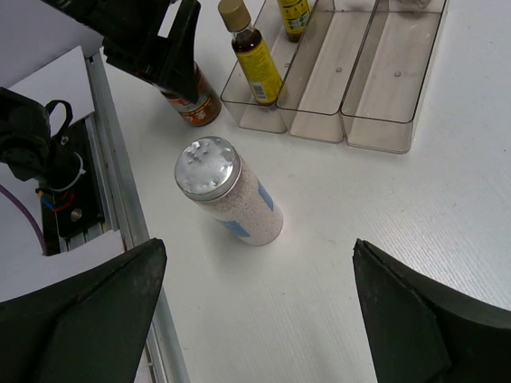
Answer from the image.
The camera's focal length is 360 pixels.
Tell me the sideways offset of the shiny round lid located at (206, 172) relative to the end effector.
51 millimetres left

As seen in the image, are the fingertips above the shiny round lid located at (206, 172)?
no

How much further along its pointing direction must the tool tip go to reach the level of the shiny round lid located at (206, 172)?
approximately 129 millimetres

